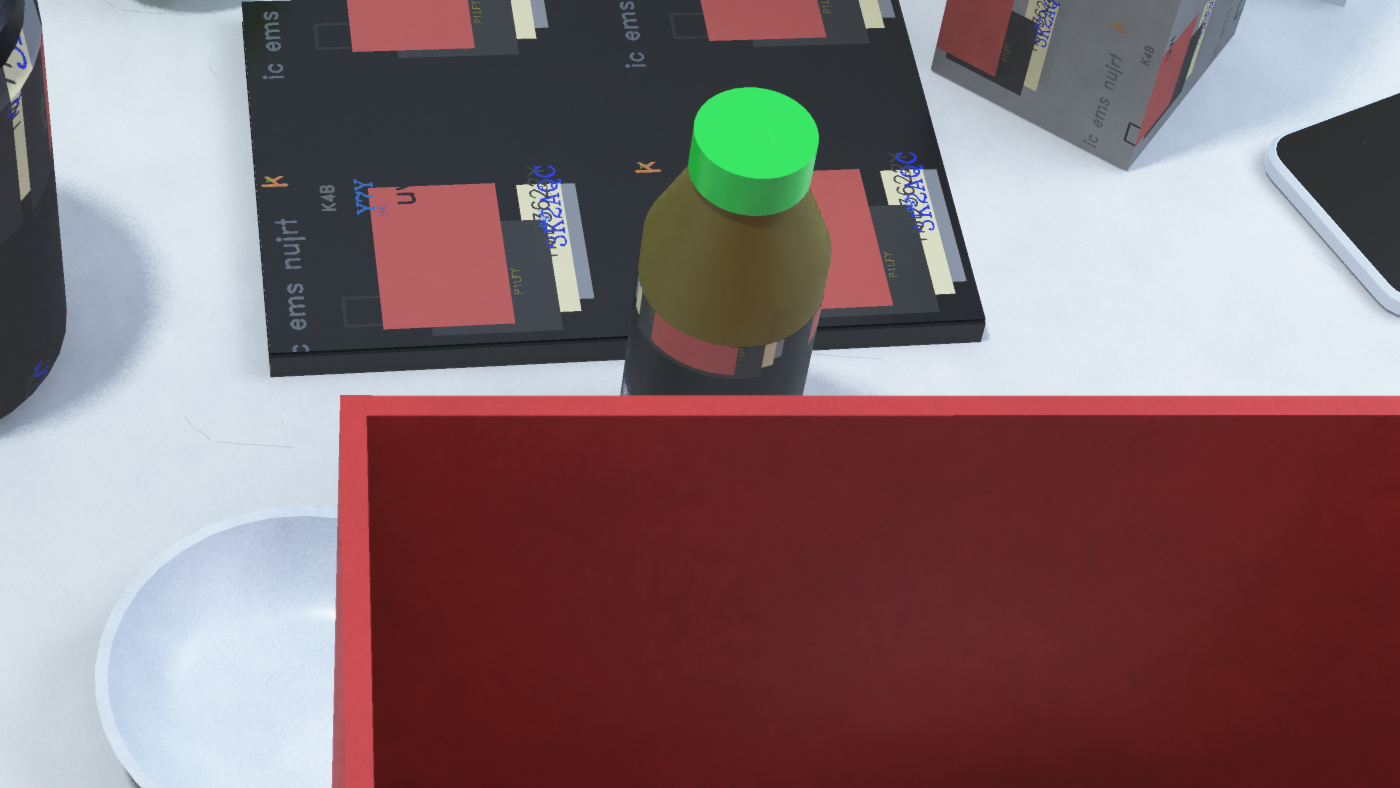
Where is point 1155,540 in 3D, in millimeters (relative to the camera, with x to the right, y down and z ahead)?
(88, 28, 581)

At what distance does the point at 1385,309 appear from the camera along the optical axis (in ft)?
2.867

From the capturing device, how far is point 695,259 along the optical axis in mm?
725

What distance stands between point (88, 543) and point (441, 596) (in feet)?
0.740

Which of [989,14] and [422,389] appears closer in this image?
[422,389]

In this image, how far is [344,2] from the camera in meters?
0.895

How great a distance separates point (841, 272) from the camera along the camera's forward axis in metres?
0.848

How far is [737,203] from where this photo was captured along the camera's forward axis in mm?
711

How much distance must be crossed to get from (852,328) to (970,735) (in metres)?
0.224

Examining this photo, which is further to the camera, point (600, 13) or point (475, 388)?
point (600, 13)

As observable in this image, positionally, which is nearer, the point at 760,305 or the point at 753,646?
the point at 753,646

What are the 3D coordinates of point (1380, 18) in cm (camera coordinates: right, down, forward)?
(21.6, -11.9, 95.3)

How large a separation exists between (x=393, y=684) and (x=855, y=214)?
1.002ft

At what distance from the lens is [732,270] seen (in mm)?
723

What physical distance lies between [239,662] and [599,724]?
16.5 cm

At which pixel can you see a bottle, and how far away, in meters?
[732,258], 0.722 meters

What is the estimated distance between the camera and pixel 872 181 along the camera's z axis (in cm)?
87.1

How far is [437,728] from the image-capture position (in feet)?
2.008
